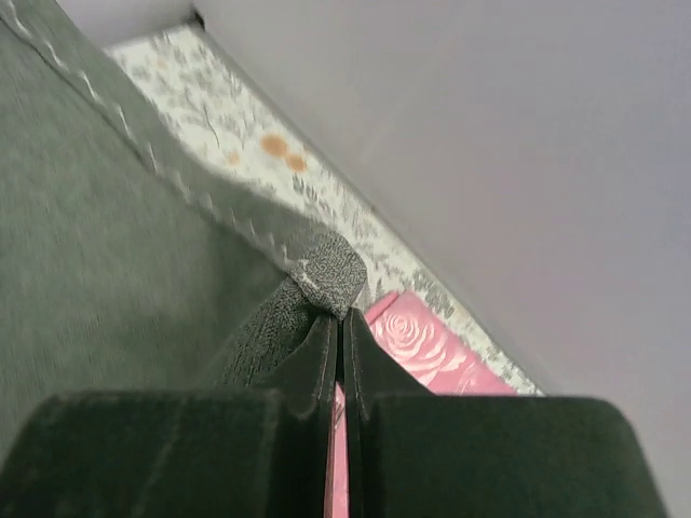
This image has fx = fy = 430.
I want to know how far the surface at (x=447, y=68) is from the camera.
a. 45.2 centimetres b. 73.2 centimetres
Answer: a
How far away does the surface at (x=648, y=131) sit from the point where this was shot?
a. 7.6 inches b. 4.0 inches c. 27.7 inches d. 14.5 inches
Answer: d
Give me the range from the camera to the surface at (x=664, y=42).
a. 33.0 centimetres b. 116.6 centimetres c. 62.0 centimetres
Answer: a
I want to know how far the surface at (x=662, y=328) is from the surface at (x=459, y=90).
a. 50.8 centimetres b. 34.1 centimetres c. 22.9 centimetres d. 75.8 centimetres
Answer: b
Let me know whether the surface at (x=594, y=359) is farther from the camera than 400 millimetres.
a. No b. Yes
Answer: b
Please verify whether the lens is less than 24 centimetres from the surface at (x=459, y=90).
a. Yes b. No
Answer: b
